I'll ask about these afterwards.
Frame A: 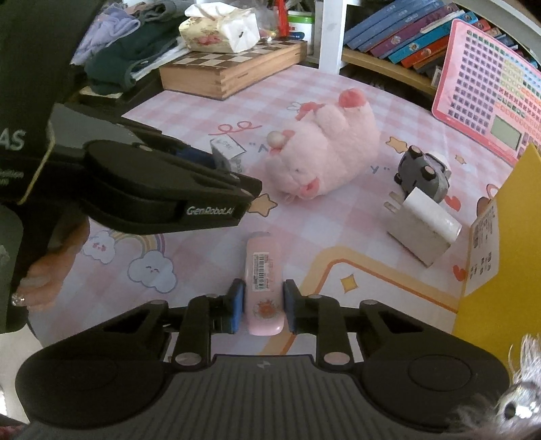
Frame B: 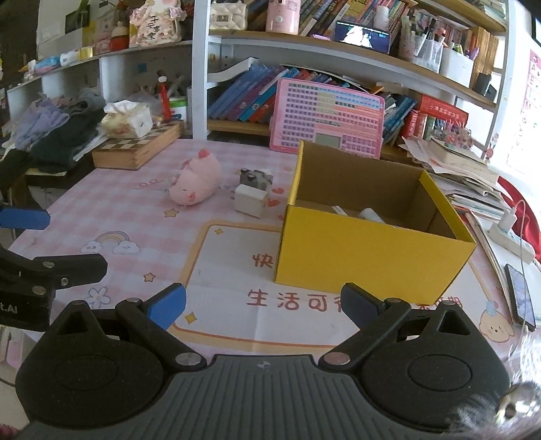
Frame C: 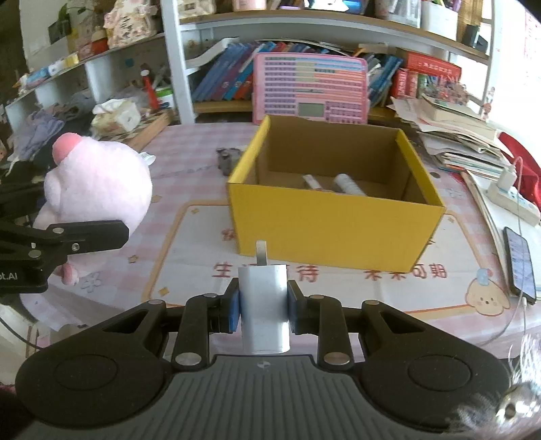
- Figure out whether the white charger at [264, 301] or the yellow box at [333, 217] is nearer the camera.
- The white charger
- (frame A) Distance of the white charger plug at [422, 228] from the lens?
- About 0.164m
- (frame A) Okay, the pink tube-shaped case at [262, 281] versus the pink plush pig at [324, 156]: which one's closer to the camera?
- The pink tube-shaped case
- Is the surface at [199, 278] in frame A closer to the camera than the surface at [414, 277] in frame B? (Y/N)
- Y
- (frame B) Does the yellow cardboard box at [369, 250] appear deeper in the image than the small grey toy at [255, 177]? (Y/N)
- N
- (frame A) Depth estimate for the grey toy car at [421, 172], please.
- About 0.195m
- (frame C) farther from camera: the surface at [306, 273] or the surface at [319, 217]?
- The surface at [306, 273]
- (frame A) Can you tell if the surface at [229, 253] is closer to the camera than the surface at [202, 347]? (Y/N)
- N
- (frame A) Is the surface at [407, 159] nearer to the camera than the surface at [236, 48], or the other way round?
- The surface at [407, 159]
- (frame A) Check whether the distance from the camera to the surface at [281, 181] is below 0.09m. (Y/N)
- N
